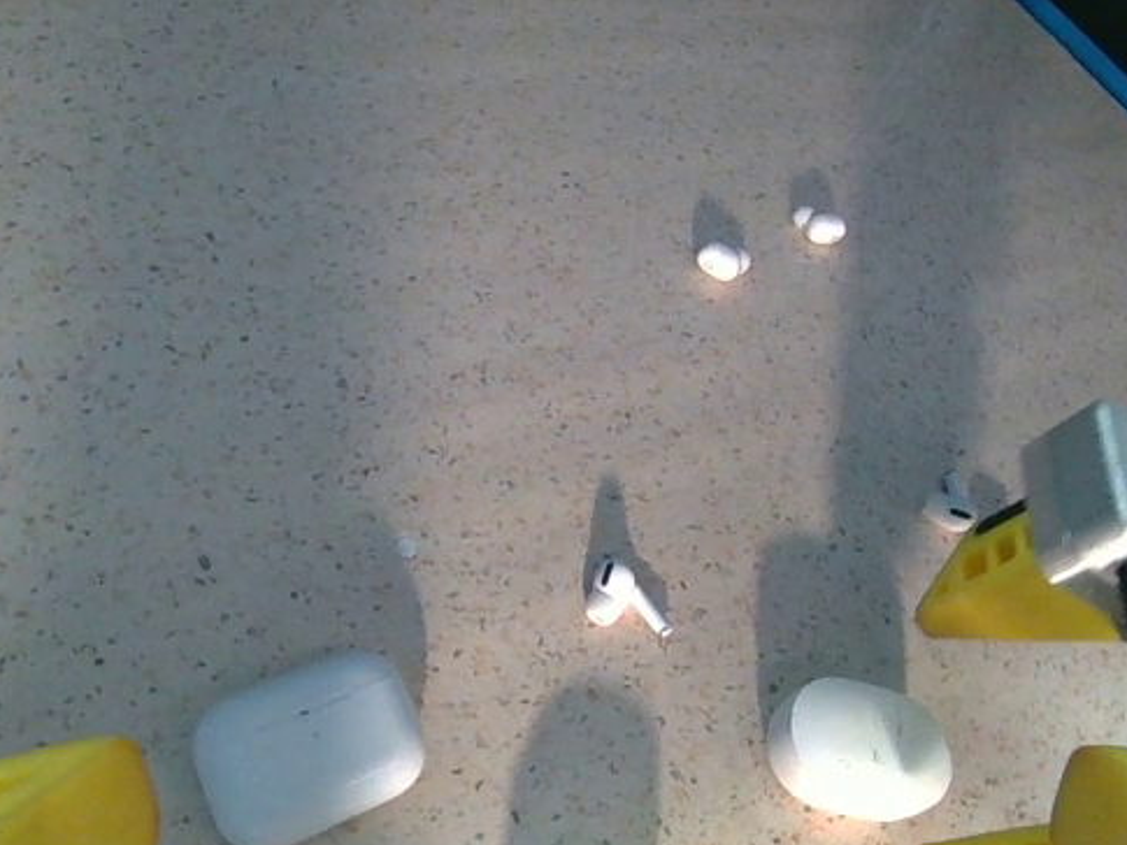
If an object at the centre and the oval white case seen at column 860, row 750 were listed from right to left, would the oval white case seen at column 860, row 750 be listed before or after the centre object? before
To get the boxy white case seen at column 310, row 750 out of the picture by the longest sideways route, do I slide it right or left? right
